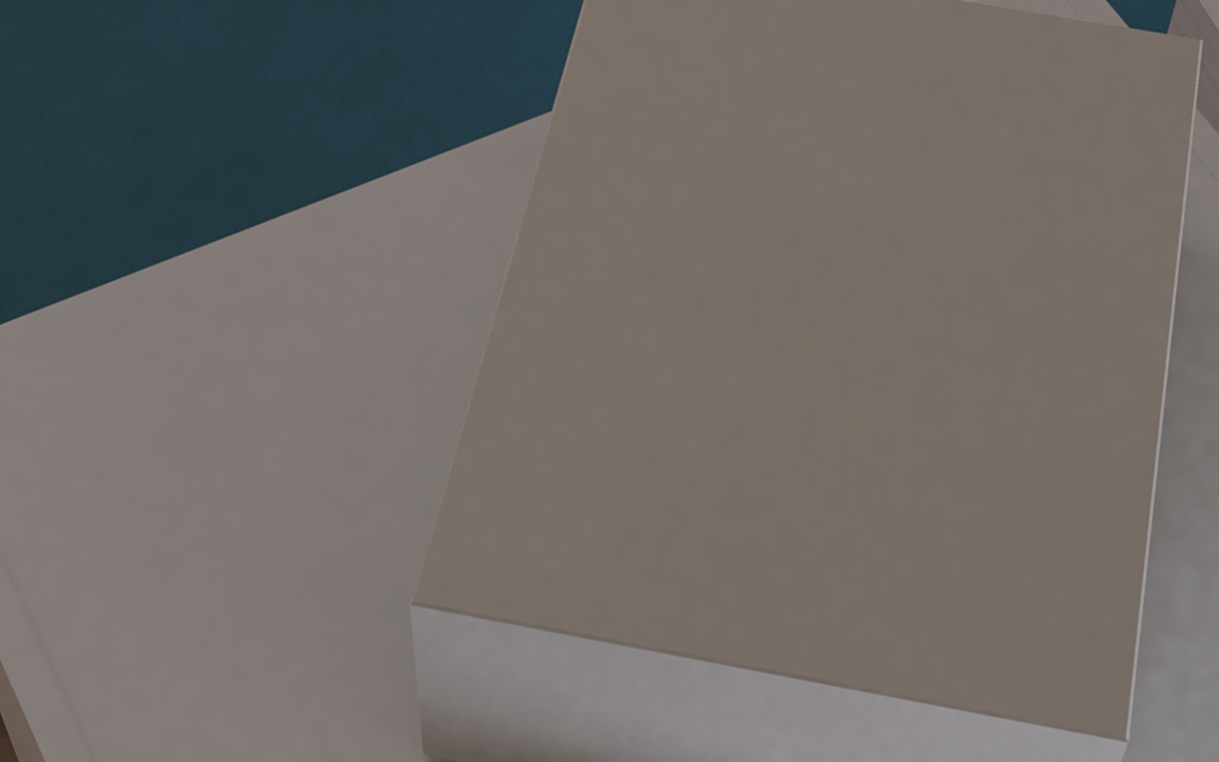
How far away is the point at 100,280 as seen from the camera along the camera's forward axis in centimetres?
251.0

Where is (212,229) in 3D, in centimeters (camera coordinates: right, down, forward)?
(-38.4, -14.7, 254.7)

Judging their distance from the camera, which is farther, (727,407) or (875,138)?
(875,138)

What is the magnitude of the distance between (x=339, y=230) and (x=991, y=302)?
21.1 centimetres

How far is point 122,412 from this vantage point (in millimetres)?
744

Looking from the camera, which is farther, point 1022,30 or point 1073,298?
point 1022,30

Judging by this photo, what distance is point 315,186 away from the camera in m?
2.579

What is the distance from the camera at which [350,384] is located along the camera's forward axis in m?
0.751

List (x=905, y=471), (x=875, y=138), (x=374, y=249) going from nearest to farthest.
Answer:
(x=905, y=471)
(x=875, y=138)
(x=374, y=249)

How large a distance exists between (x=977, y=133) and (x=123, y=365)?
0.823 feet

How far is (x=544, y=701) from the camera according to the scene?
64.6 cm

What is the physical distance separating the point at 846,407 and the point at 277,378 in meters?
0.183

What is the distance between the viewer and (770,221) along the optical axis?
0.685m

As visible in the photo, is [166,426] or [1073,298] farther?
[166,426]

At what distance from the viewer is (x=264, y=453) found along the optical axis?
73.7cm

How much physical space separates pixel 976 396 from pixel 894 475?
0.032 meters

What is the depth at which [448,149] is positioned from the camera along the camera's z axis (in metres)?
2.609

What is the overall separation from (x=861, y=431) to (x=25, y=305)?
1.945 m

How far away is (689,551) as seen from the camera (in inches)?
24.74

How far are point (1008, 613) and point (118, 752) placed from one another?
0.770 feet

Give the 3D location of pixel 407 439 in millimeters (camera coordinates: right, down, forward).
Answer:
(-57, 17, 741)

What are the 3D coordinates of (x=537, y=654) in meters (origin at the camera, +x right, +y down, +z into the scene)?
(-0.017, 0.065, 0.627)

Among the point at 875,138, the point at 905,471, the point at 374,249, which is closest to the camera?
the point at 905,471
